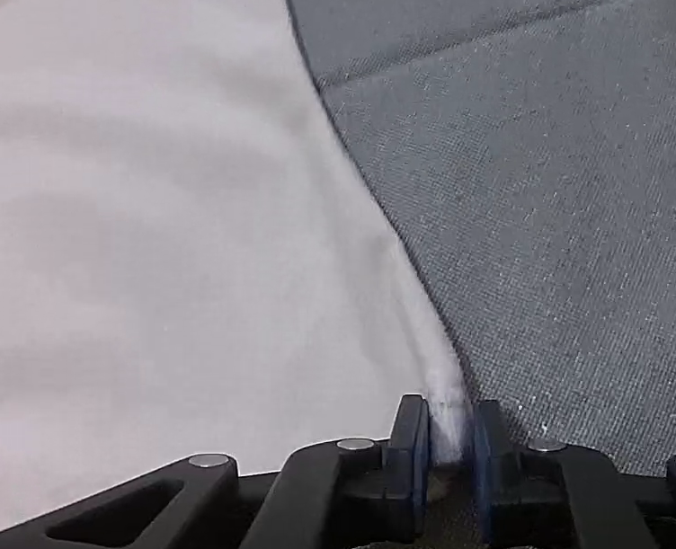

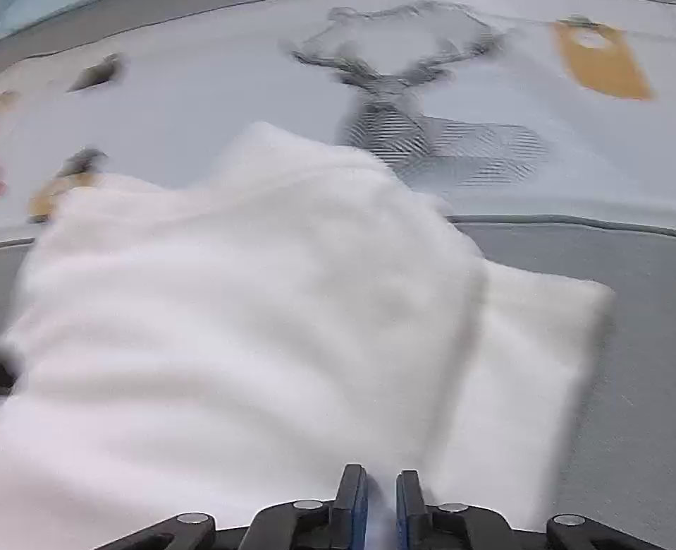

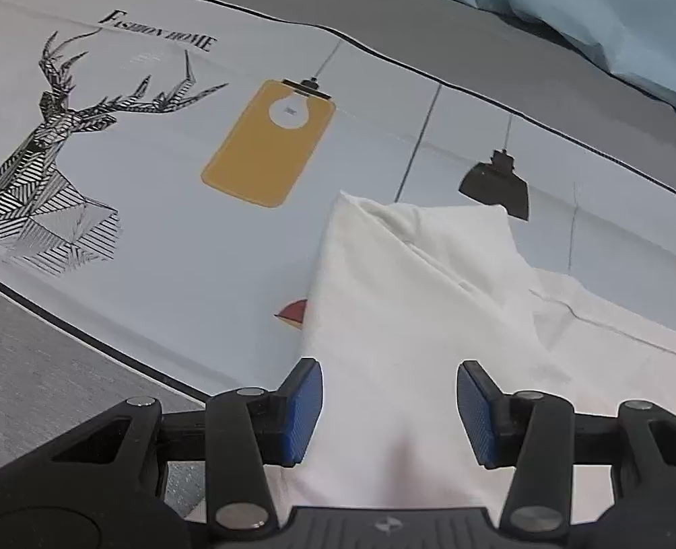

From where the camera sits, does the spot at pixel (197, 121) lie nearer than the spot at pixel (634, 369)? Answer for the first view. No
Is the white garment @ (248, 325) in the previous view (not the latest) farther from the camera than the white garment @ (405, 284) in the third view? No
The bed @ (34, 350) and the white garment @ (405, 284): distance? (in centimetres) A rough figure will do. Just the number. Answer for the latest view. 21
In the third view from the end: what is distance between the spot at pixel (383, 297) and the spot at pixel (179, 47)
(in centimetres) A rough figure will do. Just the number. 14
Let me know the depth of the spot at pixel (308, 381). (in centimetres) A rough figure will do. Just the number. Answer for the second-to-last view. 16
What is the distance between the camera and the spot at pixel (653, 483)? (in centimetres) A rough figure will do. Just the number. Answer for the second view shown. 16
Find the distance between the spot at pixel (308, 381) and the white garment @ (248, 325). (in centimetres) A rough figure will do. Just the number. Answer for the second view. 3
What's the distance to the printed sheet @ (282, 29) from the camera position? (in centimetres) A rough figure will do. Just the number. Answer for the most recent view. 40
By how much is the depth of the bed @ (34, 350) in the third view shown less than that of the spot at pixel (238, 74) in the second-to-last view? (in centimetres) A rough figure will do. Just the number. 15
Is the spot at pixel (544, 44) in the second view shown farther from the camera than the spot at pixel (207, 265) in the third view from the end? Yes
